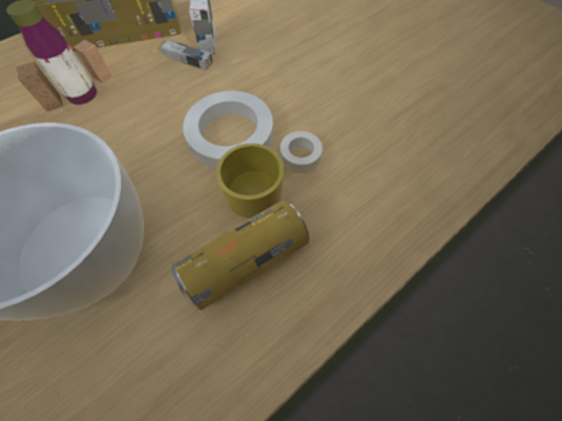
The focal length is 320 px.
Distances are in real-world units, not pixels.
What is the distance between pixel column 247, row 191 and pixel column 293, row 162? 2.6 inches
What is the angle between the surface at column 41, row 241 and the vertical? 90°
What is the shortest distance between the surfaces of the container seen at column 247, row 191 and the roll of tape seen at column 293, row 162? 0.7 inches
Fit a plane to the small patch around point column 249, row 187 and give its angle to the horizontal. 0°
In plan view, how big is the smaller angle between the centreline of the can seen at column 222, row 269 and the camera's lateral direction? 33°
